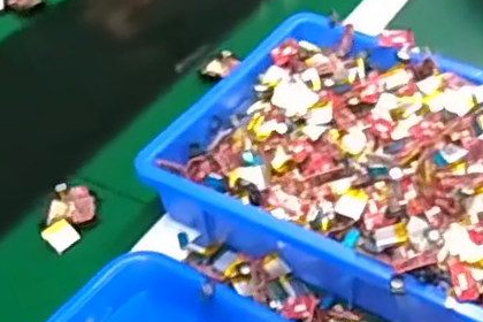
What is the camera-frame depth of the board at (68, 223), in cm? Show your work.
Opposite edges: (83, 185), (56, 253)
Physical size across the view: about 5.8 cm
Apparent size = sqrt((83 - 56)^2 + (253 - 185)^2) = 73 px
Focal length: about 700 px
Distance = focal length * physical size / apparent size = 700 * 5.8 / 73 = 55.6 cm
